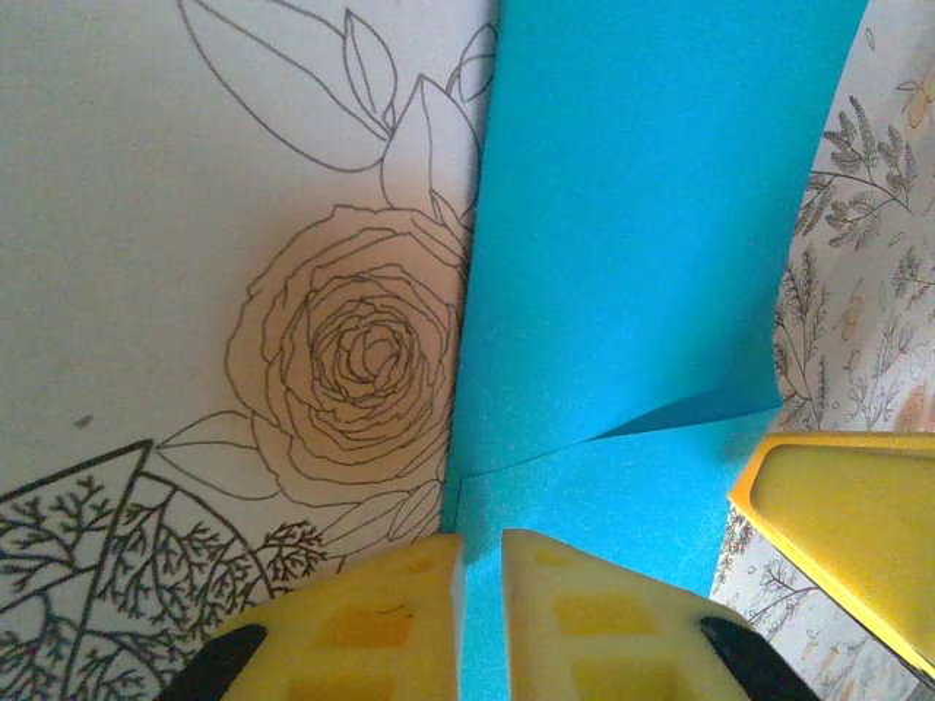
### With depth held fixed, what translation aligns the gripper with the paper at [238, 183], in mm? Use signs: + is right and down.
[-27, -62]

